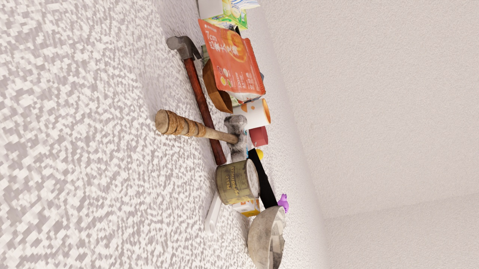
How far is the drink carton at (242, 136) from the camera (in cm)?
96.8
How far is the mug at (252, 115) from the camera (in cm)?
105.6
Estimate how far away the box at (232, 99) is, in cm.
97.4
